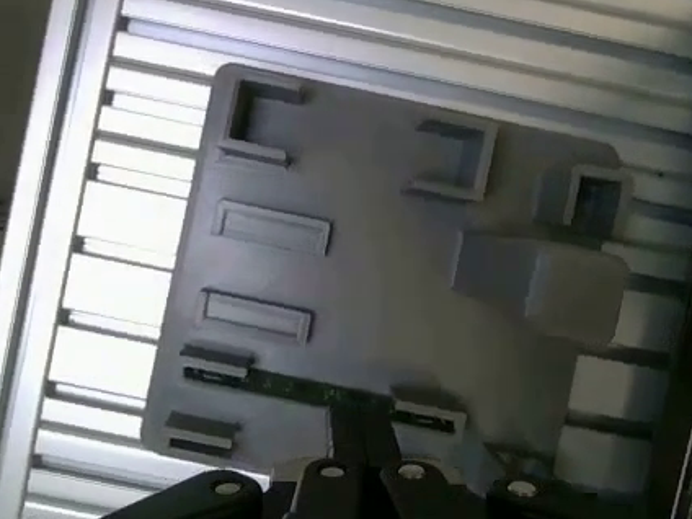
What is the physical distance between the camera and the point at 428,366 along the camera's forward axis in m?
0.343

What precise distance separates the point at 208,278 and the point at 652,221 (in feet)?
0.783

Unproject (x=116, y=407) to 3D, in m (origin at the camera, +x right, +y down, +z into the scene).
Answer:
(-0.123, 0.079, 0.343)

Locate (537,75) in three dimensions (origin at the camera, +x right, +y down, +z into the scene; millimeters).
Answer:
(102, -98, 344)

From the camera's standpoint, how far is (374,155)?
1.093 ft

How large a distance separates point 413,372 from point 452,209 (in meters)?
0.088

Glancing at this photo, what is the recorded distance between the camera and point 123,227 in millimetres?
335

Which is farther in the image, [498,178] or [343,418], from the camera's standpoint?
[498,178]

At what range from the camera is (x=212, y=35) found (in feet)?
1.094

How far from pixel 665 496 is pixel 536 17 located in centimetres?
25.9

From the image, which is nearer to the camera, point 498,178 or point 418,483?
point 418,483

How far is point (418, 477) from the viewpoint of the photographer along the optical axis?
0.109 m

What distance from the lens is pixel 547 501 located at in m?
0.101

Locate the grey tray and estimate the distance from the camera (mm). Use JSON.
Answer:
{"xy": [390, 301], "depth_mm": 338}

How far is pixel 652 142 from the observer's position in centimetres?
35.0

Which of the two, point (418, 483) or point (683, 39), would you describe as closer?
point (418, 483)

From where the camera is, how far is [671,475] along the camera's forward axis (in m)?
0.345

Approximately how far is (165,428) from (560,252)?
20.8 centimetres
